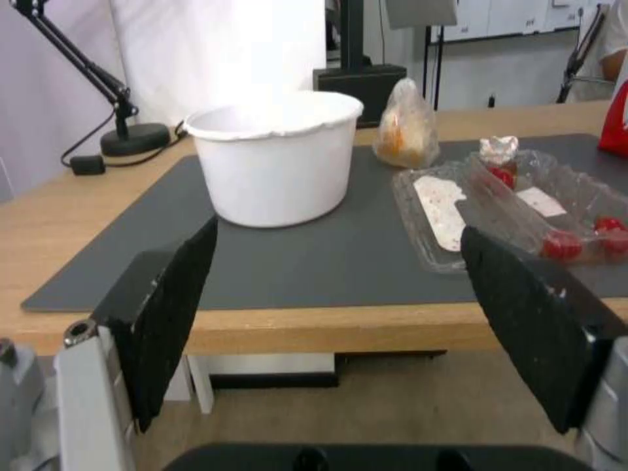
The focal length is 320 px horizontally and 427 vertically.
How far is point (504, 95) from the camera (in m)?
2.90
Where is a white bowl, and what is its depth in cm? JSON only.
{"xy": [275, 152], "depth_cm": 32.9}
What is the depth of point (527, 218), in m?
0.32
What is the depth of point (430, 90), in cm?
279.9
